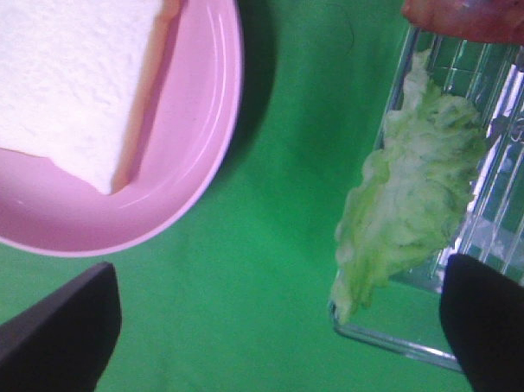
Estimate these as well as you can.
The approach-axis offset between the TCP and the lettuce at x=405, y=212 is 0.10 metres.
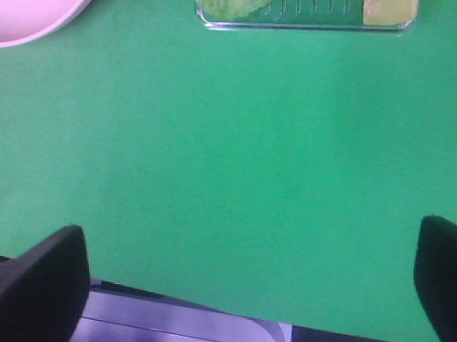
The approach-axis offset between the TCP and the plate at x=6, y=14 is 0.26 metres.
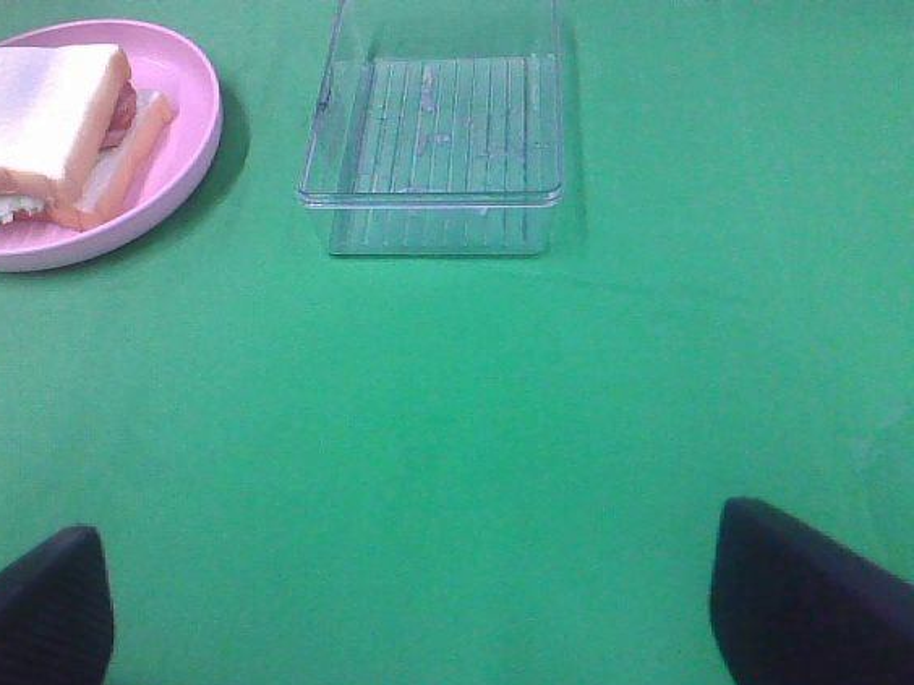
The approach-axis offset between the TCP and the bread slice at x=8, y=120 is 0.39 metres.
